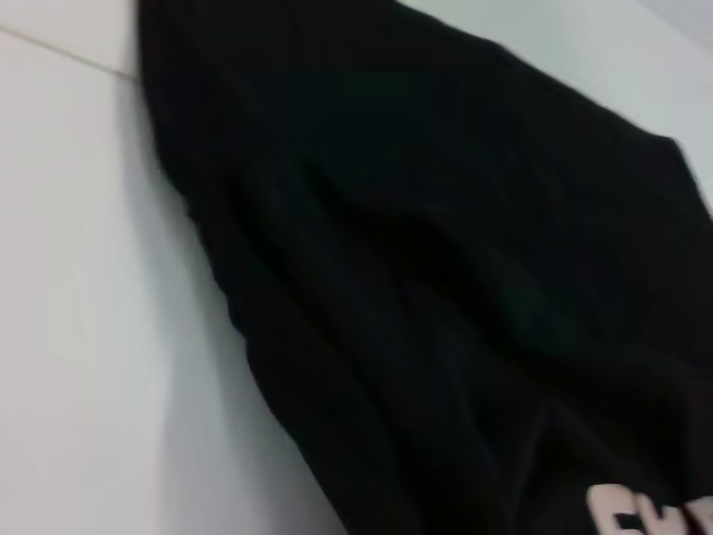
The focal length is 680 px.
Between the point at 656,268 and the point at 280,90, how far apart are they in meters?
0.30

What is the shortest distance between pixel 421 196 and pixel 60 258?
7.74 inches

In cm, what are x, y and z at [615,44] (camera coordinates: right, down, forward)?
(29.0, -24.8, 74.7)

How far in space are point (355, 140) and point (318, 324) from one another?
0.454 ft

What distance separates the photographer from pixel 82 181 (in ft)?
0.80

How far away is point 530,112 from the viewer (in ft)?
1.63

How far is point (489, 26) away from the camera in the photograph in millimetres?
559

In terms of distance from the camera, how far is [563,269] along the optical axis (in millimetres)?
406

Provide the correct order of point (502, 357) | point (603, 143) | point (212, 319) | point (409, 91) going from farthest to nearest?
point (603, 143)
point (409, 91)
point (502, 357)
point (212, 319)

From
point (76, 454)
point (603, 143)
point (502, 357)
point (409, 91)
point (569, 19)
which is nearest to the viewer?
point (76, 454)

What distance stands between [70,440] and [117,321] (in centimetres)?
4.3

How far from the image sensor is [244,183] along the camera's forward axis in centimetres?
27.4

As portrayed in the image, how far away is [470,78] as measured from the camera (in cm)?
47.2

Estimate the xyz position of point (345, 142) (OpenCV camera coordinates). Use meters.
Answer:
(-0.002, -0.067, 0.348)

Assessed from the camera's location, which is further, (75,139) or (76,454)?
(75,139)

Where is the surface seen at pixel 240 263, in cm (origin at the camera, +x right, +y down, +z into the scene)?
(-4.1, -0.3, 25.6)

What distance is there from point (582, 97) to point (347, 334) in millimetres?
413

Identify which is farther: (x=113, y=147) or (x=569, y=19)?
(x=569, y=19)

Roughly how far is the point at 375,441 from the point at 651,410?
0.16 meters

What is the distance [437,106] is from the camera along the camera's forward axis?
1.400 ft

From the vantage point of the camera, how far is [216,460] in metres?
0.21

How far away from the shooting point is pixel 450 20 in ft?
1.71

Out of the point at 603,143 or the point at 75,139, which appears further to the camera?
the point at 603,143
